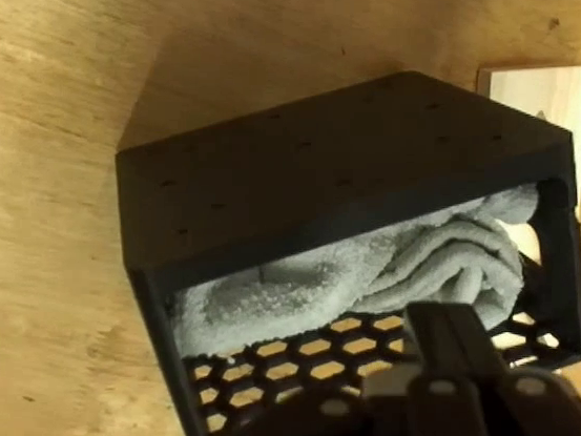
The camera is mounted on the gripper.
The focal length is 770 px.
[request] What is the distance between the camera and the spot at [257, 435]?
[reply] approx. 11.1 cm
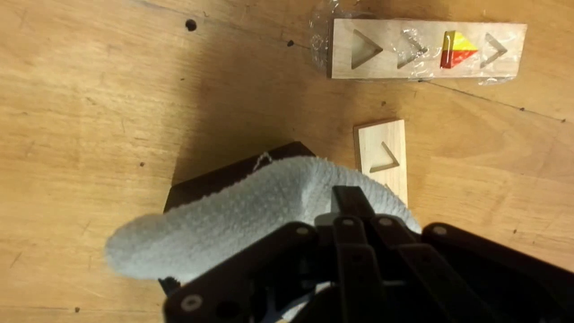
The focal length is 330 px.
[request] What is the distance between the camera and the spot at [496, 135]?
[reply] approx. 39.2 cm
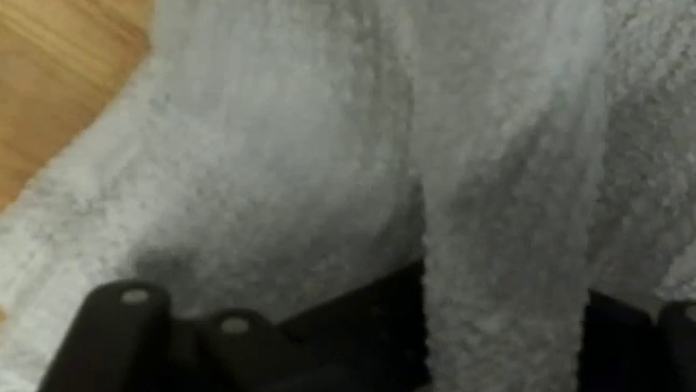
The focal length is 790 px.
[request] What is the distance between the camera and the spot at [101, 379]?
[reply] approx. 10.4 cm
